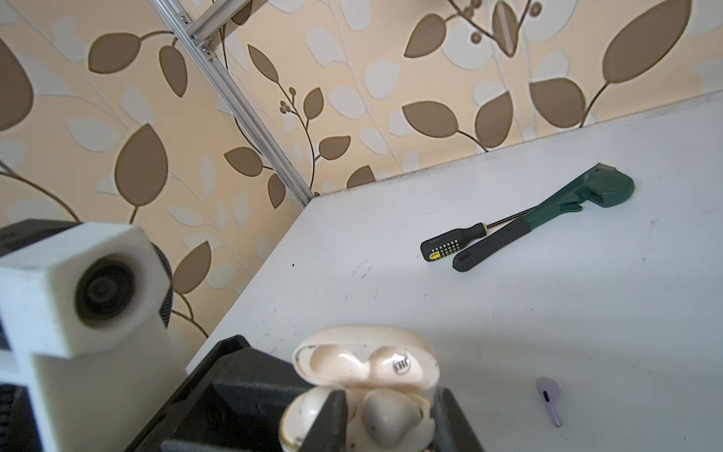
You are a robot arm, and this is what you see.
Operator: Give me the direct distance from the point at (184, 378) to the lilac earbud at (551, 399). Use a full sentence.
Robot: As the crow flies, the point at (184, 378) to the lilac earbud at (551, 399) is 26.3 centimetres.
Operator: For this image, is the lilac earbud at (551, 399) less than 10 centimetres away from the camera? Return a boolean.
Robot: false
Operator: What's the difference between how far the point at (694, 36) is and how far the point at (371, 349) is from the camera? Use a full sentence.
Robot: Along the optical axis, the point at (694, 36) is offset behind the point at (371, 349) by 27.0 centimetres.
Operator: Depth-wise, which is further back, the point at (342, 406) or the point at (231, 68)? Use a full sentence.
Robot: Out of the point at (342, 406) and the point at (231, 68), the one further from the camera is the point at (231, 68).
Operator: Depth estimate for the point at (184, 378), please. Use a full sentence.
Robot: The point at (184, 378) has a depth from the camera of 15.4 centimetres.
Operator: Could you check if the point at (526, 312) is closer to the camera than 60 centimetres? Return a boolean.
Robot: true
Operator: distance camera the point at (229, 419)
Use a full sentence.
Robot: The distance from the camera to the point at (229, 419) comes out to 13.7 centimetres.
